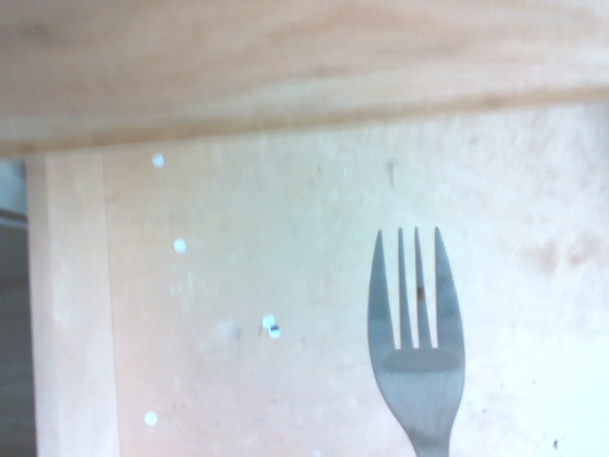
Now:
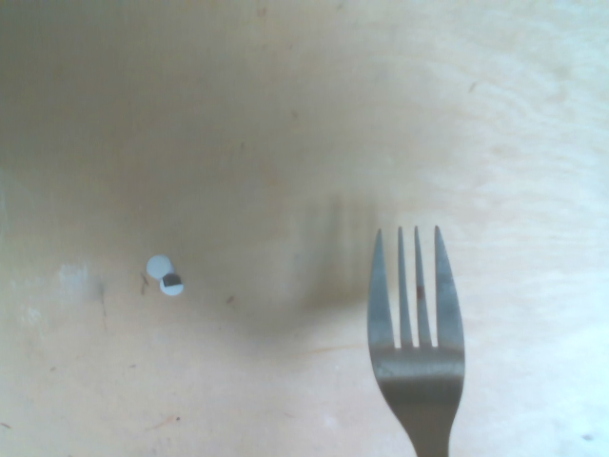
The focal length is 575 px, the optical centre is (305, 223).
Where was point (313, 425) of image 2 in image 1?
[345, 404]
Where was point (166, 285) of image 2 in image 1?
[271, 330]
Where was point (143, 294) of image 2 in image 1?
[259, 336]
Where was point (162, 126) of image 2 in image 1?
[271, 252]
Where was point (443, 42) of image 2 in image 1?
[405, 215]
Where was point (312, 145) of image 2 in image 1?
[344, 261]
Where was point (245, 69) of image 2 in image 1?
[312, 226]
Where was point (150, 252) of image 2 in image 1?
[264, 313]
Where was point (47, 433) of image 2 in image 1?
[206, 410]
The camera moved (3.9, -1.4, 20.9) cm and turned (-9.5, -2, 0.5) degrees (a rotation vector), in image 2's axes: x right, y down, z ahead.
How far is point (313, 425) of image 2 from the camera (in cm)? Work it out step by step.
Same point in image 1: (345, 404)
Lens distortion: small
Without the rotation = (345, 404) rotated by (9.5, 2, -0.5) degrees = (365, 303)
Disparity in y = 303 - 425 = -122 px
Pixels from centre = 303 - 223 = 80 px
Depth = (focal length * move down - pixels from centre * move ahead) / disparity = (575 * (-1.4) - 80 * 20.9) / (-122) = (-805 - 1672) / (-122) = -2477 / (-122) = 20.3 cm
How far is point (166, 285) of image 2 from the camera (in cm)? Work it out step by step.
Same point in image 1: (271, 330)
Lens distortion: small
Without the rotation = (271, 330) rotated by (9.5, 2, -0.5) degrees = (292, 234)
Disparity in x = 292 - 166 = 126 px
Pixels from centre = 292 - 305 = -13 px
Depth = (focal length * move right - pixels from centre * move ahead) / disparity = (575 * 3.9 - (-13) * 20.9) / 126 = (2242.5 - (-271.7)) / 126 = 2514.2 / 126 = 20.0 cm
